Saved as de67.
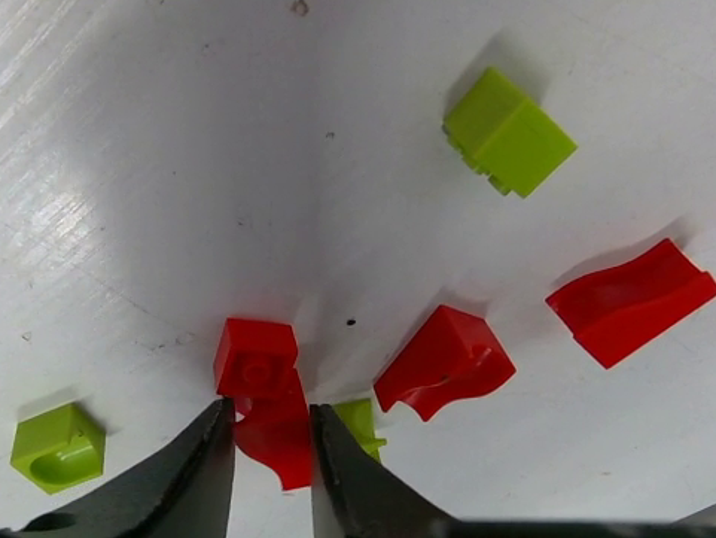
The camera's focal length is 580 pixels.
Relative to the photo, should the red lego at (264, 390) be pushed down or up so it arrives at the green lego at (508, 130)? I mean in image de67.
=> up
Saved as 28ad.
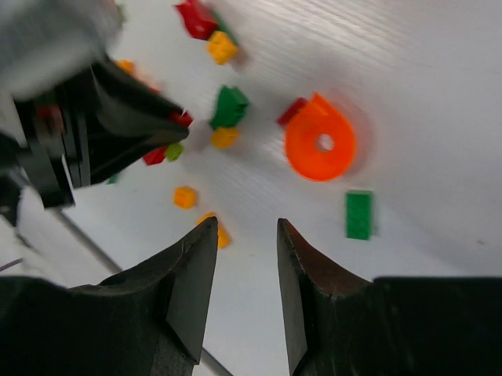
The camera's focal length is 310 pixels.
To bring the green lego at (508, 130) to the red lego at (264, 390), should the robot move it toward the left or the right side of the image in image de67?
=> left
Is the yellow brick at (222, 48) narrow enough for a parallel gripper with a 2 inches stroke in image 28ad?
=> Yes
